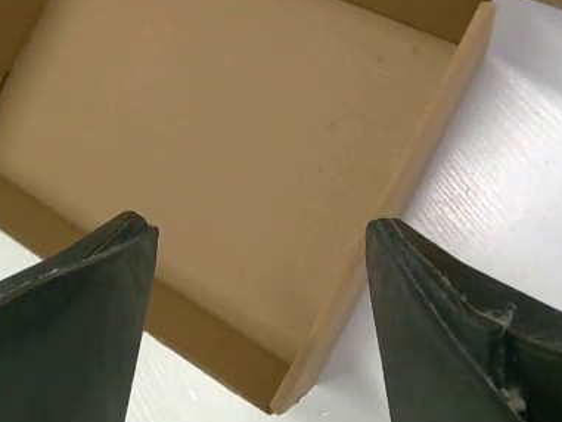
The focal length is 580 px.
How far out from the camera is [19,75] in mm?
349

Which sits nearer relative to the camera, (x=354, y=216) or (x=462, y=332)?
(x=462, y=332)

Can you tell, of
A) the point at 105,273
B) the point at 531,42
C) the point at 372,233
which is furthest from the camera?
the point at 531,42

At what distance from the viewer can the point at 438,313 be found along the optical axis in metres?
0.09

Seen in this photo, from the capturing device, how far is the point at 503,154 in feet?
0.88

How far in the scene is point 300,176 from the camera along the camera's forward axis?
295mm

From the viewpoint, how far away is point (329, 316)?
235 mm

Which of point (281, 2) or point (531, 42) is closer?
point (531, 42)

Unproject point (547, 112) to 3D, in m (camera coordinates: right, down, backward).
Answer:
(0.123, -0.045, -0.265)

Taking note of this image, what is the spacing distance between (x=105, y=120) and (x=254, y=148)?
0.09 metres

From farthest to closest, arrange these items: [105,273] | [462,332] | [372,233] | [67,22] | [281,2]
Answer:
[67,22] → [281,2] → [372,233] → [105,273] → [462,332]

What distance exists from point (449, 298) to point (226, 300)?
219mm

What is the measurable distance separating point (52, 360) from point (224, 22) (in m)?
0.26

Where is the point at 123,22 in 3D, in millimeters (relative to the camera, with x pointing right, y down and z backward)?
(-94, -111, -332)

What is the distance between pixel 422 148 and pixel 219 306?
5.17 inches

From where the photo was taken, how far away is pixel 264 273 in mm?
295

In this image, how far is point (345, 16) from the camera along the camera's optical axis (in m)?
0.29

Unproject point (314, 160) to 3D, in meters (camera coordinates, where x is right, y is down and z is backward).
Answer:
(0.017, -0.026, -0.293)

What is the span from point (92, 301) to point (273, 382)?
0.17 m

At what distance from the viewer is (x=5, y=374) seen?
0.225 feet

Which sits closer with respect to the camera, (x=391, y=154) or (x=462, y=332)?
(x=462, y=332)

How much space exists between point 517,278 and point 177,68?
0.671 ft

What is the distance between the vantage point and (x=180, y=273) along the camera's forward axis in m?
0.31
